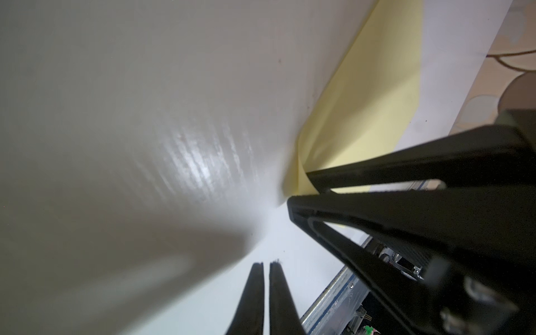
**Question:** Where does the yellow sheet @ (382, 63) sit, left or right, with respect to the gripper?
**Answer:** Easy: right.

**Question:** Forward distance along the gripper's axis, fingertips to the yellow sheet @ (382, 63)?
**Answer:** Still 6.4 centimeters.

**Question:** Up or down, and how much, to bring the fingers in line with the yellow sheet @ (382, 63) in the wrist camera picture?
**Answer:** 8.9 centimeters up.

